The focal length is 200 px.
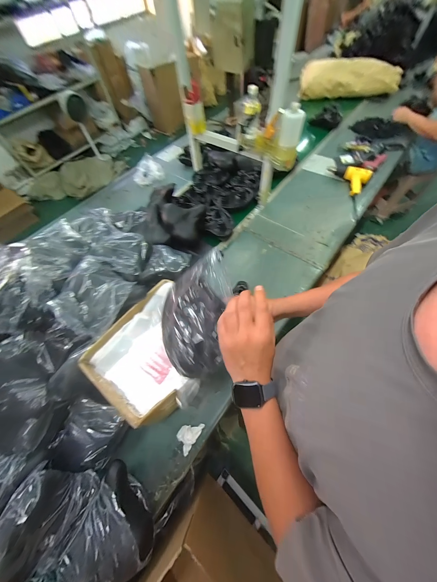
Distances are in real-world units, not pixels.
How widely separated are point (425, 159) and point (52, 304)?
2.94 metres

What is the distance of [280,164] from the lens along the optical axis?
1006mm

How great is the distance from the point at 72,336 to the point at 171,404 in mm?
456

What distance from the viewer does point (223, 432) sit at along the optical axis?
1.35 m

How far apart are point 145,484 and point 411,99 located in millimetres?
3250

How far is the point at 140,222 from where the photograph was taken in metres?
1.13

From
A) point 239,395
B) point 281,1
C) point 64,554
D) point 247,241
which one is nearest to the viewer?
point 239,395

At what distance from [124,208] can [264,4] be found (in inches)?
64.02

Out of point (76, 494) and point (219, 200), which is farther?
point (219, 200)

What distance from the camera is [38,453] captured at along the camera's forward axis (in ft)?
1.97

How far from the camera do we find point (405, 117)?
1.60 meters

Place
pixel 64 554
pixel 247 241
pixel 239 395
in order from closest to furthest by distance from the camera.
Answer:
pixel 239 395, pixel 64 554, pixel 247 241

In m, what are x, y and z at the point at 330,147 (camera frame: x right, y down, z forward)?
(0.886, -1.132, 1.551)

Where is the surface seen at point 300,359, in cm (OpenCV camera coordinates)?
(12.6, 10.5, 30.1)

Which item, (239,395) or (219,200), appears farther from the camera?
(219,200)

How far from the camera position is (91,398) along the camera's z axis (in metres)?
0.70

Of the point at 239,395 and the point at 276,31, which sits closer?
the point at 239,395

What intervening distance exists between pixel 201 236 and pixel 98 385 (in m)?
0.81

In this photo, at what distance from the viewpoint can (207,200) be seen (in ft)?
4.15

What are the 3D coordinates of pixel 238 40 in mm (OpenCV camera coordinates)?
(133, -1660, 1301)

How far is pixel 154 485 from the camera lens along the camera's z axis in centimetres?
66.1

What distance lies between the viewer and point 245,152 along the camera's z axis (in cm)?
103.8

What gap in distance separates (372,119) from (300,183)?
1154 mm
